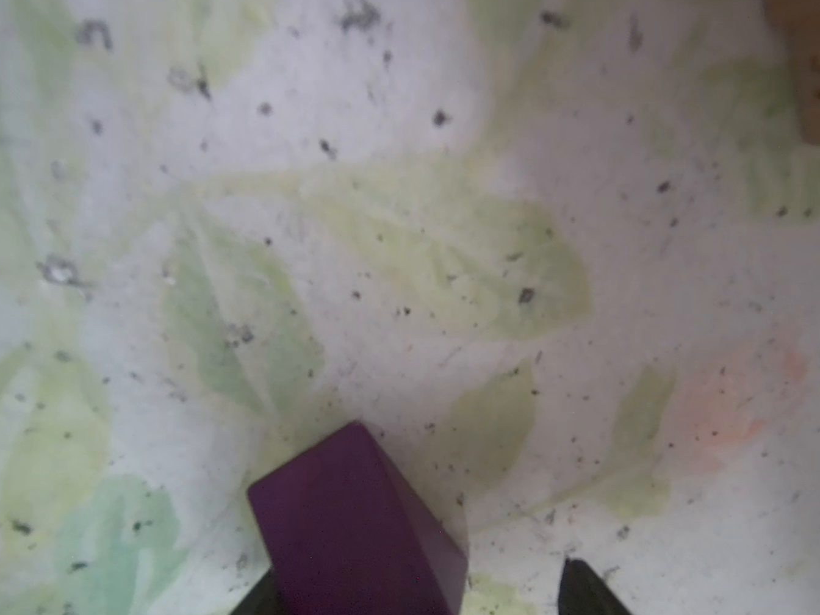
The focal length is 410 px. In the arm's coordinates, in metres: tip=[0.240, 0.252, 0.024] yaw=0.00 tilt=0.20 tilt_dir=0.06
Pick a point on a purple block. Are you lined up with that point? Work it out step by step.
Purple block: at (368, 564)
Spot straight below the gripper: (413, 537)
Error right in the picture: about -0.012 m
Error up in the picture: about 0.018 m, ignoring height (the point only appears below the landing spot because of the viewpoint)
Picture right, in the arm's axes = (cos(yaw), sin(yaw)) = (cos(0.00), sin(0.00)) = (1.000, 0.000)
Picture up, in the arm's axes = (-sin(yaw), cos(yaw)) = (0.000, 1.000)
Move = error right * picture right + error up * picture up = -0.012 * (1.000, 0.000) + 0.018 * (0.000, 1.000) = (-0.012, 0.018) m
New position = tip + move = (0.240, 0.252) + (-0.012, 0.018) = (0.228, 0.270) m
Distance to move = sqrt((-0.012)^2 + 0.018^2) = 0.022 m
Lined up (within 0.02 m)? 0.022 >= 0.02, so no
